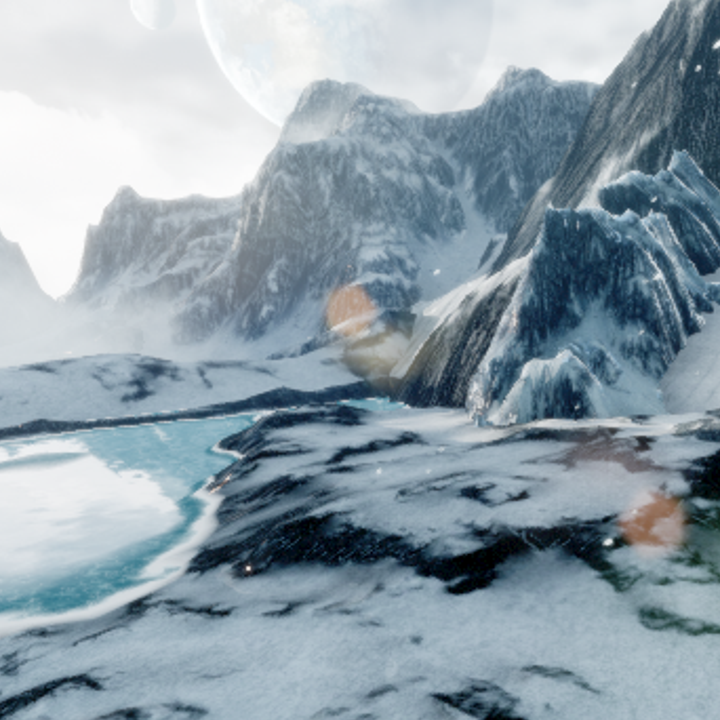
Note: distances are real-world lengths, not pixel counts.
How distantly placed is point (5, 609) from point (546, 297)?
61.1 ft

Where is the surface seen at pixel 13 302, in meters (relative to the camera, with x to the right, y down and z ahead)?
(-39.52, -6.44, 88.62)

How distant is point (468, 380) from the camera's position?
25.6m

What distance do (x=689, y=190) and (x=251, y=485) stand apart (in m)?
25.3

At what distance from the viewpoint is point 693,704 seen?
4.84 m

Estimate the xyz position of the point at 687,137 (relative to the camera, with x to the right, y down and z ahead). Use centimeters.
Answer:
(1797, -1218, 3506)

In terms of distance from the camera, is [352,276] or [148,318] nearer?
[352,276]

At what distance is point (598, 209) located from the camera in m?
26.1

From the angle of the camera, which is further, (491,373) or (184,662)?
(491,373)

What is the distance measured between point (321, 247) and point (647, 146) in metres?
35.9

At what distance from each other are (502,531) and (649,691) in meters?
3.60

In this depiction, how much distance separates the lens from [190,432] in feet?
94.7

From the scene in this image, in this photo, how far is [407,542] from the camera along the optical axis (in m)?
8.94

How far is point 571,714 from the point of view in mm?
4879

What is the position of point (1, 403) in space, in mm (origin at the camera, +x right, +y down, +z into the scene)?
(-15946, 2119, 34234)

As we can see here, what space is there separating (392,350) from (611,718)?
40.0 metres

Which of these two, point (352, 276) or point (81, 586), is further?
point (352, 276)

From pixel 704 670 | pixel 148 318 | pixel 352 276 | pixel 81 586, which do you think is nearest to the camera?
pixel 704 670

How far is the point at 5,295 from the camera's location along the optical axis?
88.6 metres

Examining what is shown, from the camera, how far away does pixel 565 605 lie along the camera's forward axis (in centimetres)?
691

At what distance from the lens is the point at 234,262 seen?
231 feet

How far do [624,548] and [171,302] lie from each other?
71.4 metres

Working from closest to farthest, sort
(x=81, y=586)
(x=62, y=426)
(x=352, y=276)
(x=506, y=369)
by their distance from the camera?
(x=81, y=586) → (x=506, y=369) → (x=62, y=426) → (x=352, y=276)
